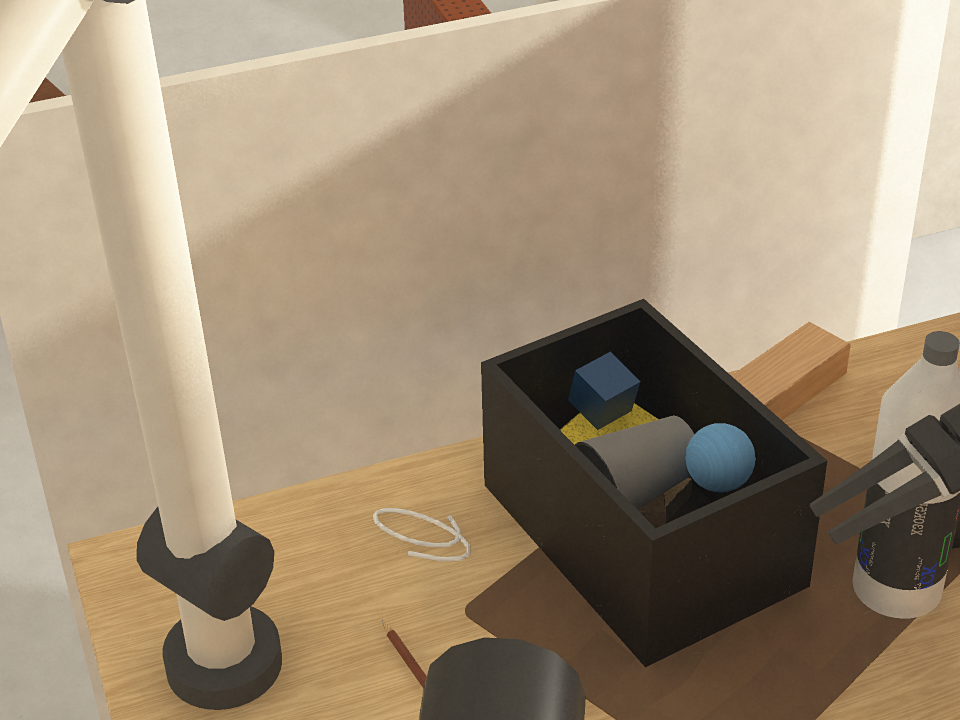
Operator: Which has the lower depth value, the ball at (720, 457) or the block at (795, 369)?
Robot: the ball
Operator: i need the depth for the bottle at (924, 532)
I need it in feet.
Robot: 5.3 ft
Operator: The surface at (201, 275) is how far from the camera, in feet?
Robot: 6.2 ft
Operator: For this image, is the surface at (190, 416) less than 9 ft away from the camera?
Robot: yes
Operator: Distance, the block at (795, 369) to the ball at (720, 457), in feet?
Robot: 1.1 ft
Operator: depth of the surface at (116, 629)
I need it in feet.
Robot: 5.6 ft
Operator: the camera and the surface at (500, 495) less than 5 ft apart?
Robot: no
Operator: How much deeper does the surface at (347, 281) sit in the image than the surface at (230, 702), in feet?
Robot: 1.1 ft
